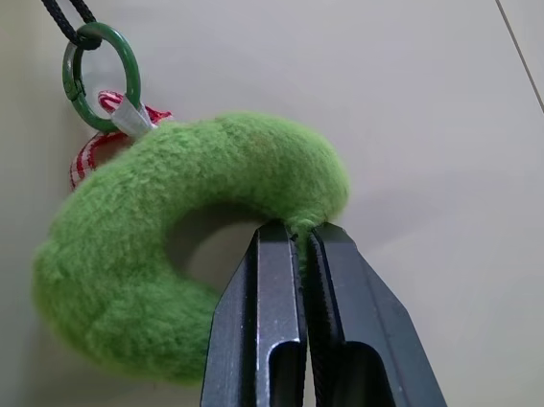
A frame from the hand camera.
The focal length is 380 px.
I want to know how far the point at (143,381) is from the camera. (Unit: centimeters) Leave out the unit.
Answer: 8.8
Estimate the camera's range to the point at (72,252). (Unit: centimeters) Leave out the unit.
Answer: 7.2
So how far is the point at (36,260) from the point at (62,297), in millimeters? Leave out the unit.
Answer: 10
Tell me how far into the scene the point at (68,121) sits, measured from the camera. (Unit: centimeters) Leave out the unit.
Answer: 9.7
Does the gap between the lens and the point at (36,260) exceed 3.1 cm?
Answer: Yes.
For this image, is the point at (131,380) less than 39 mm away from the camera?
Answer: No.
